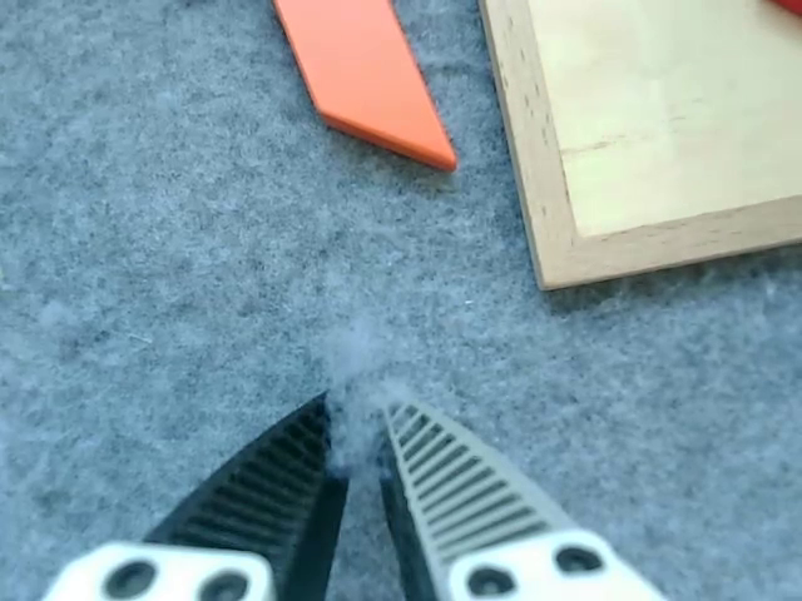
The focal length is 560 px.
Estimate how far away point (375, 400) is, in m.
0.131
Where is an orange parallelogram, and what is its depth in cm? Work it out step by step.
Pixel: (364, 69)
Endpoints: (314, 105), (416, 63)
Size in the image = √((416 - 314)² + (105 - 63)²) = 110 px
Actual size ≈ 2.5 cm
Depth = focal length × actual size / size in the image = 560 × 2.5 / 110 = 12.7 cm
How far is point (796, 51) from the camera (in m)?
0.124
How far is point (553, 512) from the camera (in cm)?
8.3
